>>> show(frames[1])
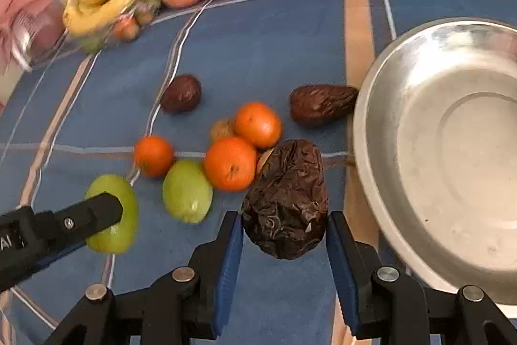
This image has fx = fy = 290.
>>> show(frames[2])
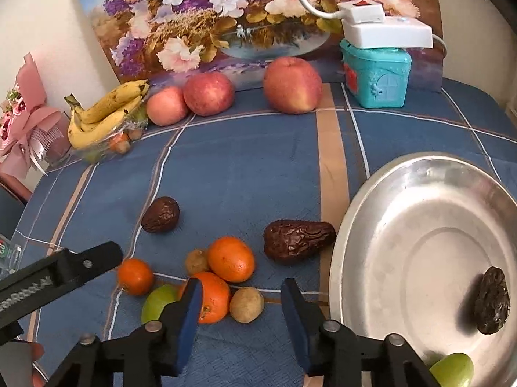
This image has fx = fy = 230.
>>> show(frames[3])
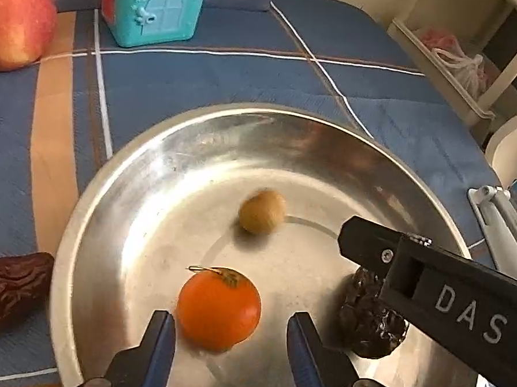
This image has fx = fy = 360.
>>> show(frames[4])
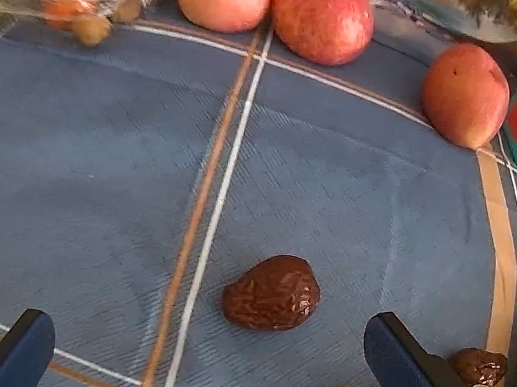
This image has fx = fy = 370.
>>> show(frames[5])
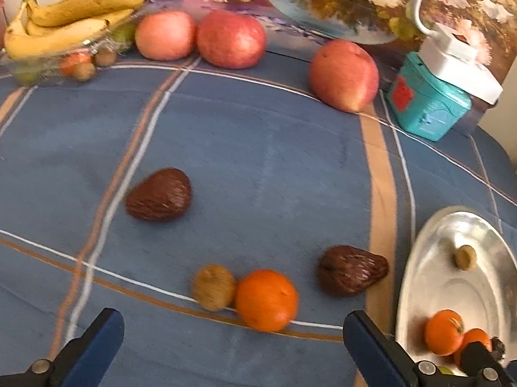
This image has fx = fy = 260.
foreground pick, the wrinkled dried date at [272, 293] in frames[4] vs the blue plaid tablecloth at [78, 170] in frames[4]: The wrinkled dried date.
